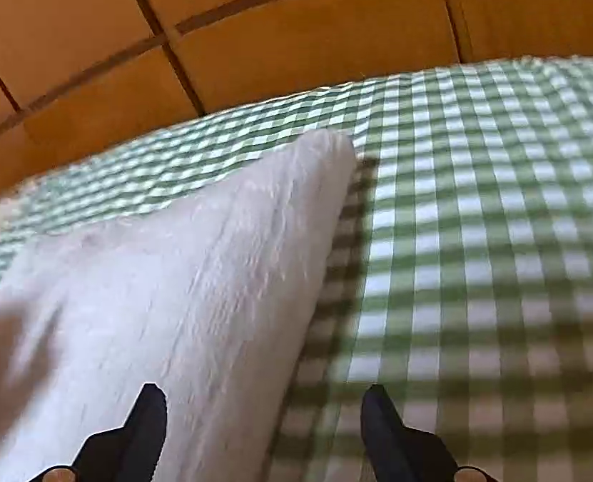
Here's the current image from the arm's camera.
How far off is pixel x=589, y=98 from whoever took this picture? (Unit: centimeters)
The depth is 31.3 centimetres.
Camera distance of pixel x=265, y=135? (Unit: centimeters)
Close to 46.3 centimetres.
How far back from the lens is pixel x=389, y=251? (Unit: centimeters)
Its depth is about 25.6 centimetres.
Quick one: pixel x=197, y=452 or pixel x=302, y=298, which is farther out from the camera?
pixel x=302, y=298
Work out how far pixel x=387, y=96 is from the camera's viewpoint. (Unit: centimeters)
Pixel x=387, y=96 sits about 42.3 centimetres away.
Pixel x=265, y=135 to pixel x=302, y=298, how far? (Unit: centimeters)
My estimate is 28.7 centimetres.
Could you work out the distance between pixel x=387, y=96 and pixel x=389, y=251? (Unit: centimeters)
Best guess: 22.9 centimetres.
